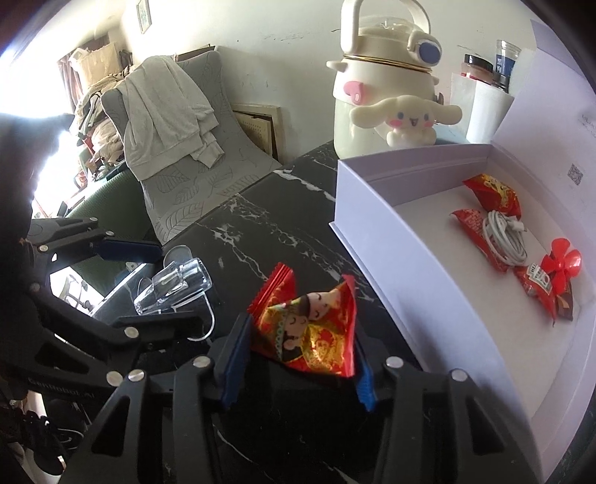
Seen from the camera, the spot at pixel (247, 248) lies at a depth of 17.1 cm.
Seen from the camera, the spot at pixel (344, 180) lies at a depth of 13.3 cm.
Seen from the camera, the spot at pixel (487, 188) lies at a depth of 15.4 cm.
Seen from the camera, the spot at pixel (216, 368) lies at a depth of 7.4 cm.
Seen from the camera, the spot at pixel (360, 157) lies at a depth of 13.2 cm.
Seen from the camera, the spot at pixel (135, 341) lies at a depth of 8.1 cm.
